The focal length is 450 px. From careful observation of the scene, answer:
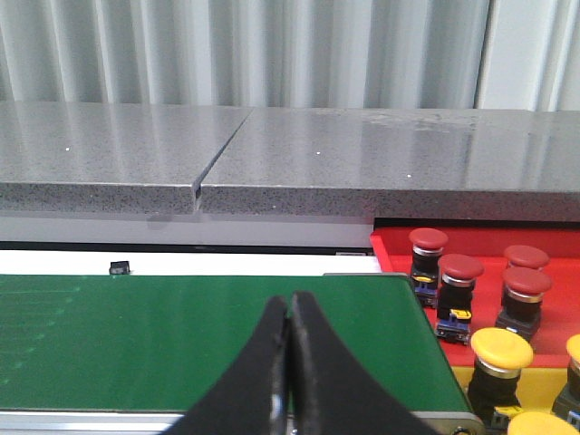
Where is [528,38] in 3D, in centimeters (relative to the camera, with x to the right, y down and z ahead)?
(54.6, -38.1, 101.8)

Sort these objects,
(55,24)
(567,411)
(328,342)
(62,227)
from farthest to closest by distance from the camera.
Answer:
(55,24) → (62,227) → (567,411) → (328,342)

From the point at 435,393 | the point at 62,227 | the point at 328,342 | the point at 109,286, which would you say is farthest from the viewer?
the point at 62,227

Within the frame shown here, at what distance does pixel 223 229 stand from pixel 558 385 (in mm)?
385

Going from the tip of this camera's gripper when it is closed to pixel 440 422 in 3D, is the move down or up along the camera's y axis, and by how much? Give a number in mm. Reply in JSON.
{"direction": "down", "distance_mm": 88}

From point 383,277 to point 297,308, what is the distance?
0.986 feet

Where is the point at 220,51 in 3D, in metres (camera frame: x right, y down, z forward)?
(-0.162, -0.379, 1.090)

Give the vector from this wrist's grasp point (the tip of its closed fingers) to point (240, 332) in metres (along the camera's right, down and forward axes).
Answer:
(-0.037, 0.058, 0.205)

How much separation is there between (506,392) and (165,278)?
10.72 inches

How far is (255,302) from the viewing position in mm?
356

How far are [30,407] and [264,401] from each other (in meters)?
0.252

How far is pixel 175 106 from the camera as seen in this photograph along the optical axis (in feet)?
3.511

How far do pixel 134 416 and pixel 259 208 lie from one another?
0.318 m

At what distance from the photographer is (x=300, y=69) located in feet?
3.552

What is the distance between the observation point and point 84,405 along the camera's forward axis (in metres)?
0.259

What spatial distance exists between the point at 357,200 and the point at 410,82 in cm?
65.9

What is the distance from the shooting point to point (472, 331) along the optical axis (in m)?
0.427

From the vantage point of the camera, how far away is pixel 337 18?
41.75 inches

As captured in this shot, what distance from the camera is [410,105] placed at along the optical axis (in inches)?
43.39

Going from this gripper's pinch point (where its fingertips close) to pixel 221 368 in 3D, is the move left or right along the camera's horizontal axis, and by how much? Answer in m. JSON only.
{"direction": "left", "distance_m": 0.045}

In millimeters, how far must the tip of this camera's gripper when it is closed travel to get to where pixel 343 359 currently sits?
36

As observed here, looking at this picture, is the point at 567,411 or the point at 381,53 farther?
the point at 381,53

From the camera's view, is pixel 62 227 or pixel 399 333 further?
pixel 62 227

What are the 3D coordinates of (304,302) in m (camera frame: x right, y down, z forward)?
(0.004, 0.023, 0.106)

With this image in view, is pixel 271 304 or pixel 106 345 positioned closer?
pixel 271 304

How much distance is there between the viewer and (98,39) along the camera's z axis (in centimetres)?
108.2

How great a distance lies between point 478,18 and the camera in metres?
1.028
